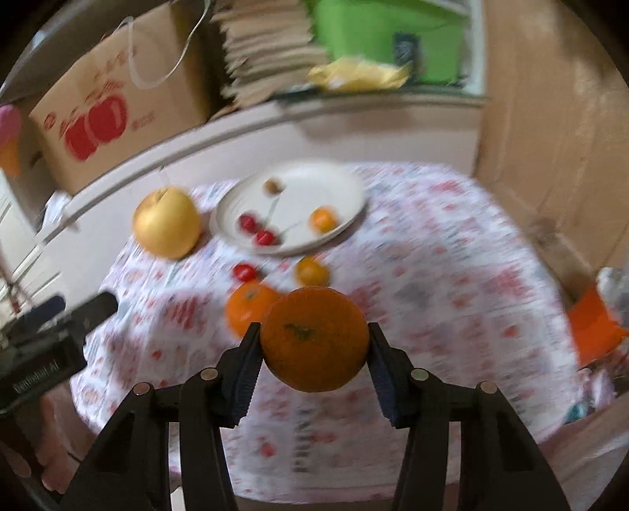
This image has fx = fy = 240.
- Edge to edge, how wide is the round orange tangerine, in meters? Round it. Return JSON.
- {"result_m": 0.05}
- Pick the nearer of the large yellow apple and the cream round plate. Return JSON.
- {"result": "large yellow apple"}
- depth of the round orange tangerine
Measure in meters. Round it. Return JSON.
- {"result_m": 0.09}
